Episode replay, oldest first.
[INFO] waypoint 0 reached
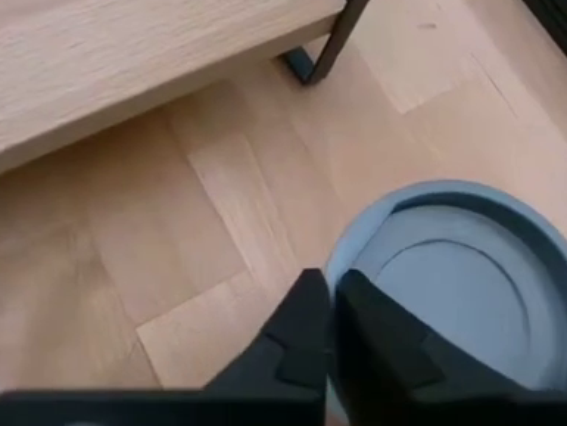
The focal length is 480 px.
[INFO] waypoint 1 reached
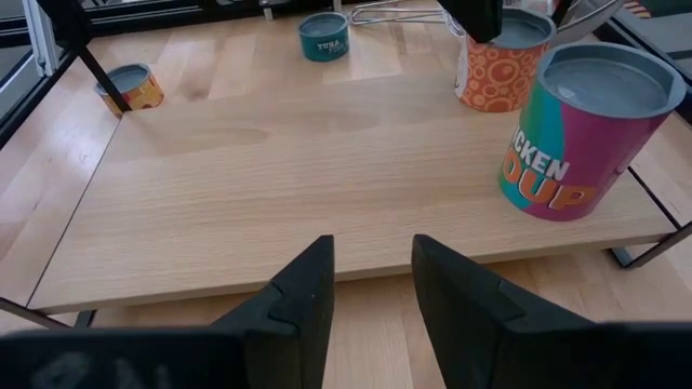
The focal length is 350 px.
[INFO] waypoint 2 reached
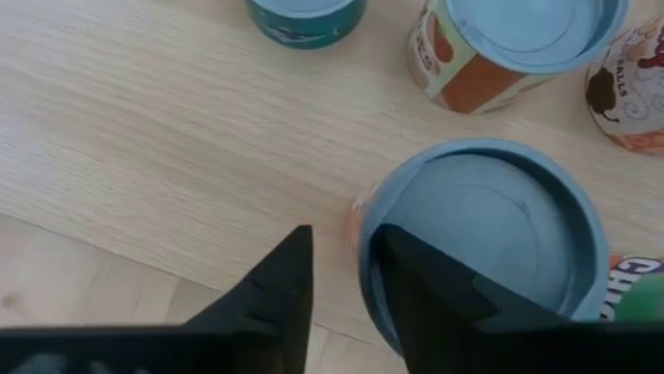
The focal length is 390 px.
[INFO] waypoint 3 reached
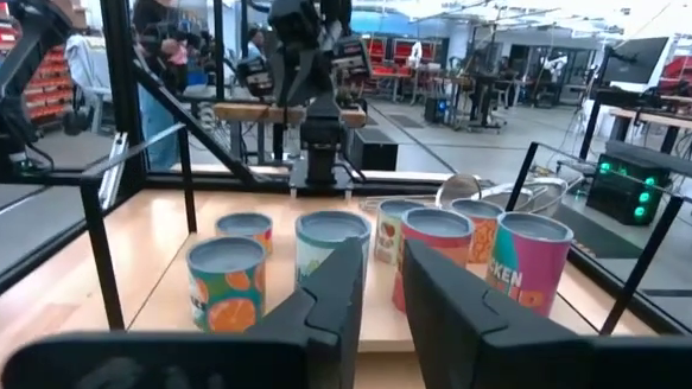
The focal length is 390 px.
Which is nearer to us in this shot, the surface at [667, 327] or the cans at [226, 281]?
Should be the cans at [226, 281].

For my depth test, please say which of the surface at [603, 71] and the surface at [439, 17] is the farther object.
Probably the surface at [439, 17].

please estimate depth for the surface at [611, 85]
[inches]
Close to 120.3 in.

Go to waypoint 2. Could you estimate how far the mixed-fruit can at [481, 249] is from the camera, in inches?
The camera is 4.1 in from the mixed-fruit can at [481, 249].

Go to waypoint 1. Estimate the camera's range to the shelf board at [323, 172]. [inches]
Approximately 10.6 in.

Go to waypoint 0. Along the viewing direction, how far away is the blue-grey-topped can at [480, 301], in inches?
Roughly 4.9 in from the viewpoint.

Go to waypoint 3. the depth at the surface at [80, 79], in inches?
The depth is 106.4 in.

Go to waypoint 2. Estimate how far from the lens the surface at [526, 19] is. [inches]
It's 5.8 in away.

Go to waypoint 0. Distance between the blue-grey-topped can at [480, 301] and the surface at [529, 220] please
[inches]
Somewhere around 1.0 in.

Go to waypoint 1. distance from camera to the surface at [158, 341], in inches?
It's roughly 1.3 in from the lens.

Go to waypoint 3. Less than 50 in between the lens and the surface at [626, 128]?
No

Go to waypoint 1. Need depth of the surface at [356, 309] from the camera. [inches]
About 9.6 in from the camera.

